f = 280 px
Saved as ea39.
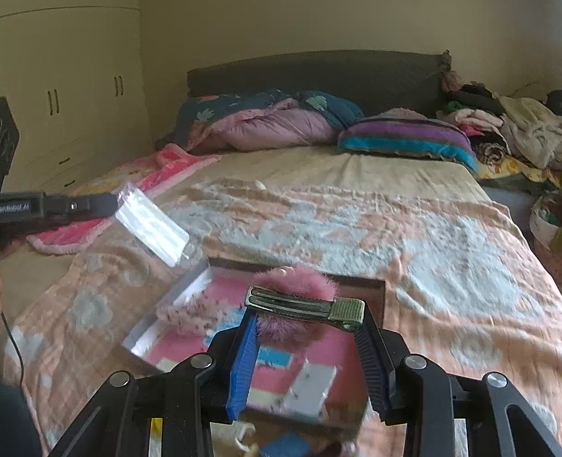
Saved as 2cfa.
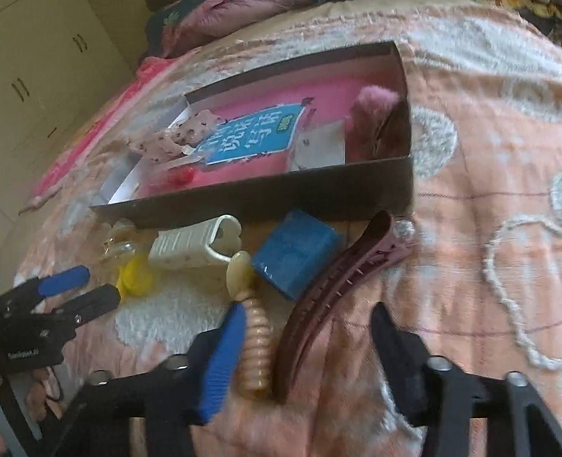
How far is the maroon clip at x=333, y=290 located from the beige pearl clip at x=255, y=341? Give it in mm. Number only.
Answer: 48
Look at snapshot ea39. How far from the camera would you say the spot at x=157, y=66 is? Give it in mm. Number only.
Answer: 2361
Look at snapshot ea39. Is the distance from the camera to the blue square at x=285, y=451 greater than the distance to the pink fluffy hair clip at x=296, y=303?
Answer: Yes
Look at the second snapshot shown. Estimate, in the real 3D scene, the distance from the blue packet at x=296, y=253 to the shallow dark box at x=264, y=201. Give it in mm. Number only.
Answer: 41
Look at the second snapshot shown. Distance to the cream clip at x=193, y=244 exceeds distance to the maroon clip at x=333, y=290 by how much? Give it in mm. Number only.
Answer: 35
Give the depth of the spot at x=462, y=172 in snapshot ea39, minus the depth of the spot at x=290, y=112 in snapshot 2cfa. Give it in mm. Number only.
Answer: 643
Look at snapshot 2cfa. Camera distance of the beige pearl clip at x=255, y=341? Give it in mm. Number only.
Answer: 133
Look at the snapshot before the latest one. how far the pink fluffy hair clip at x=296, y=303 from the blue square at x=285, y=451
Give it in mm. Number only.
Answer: 198
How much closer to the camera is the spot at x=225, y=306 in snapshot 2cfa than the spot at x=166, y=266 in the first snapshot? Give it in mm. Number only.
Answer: 350
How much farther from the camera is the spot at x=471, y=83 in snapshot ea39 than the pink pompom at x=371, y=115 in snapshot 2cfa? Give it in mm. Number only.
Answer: 1267
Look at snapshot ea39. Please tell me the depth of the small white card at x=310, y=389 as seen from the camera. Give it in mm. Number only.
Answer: 257
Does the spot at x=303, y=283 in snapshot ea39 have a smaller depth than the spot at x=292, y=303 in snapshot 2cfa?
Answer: Yes
